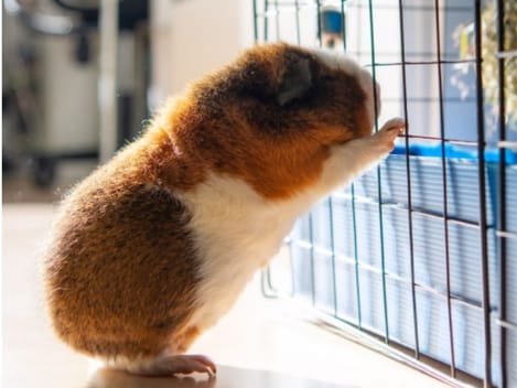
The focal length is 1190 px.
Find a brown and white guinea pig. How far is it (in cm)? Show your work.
Location: (205, 202)
Endpoints: (66, 341), (354, 63)
Span in pixels = √((354 − 66)² + (341 − 63)²) = 400 px
Actual span ≈ 22.0 cm
Depth = focal length × actual span ÷ span in pixels = 1190 × 22.0 ÷ 400 = 65.5 cm
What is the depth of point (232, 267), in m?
0.661
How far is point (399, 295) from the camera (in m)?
0.701
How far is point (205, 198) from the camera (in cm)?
65.3
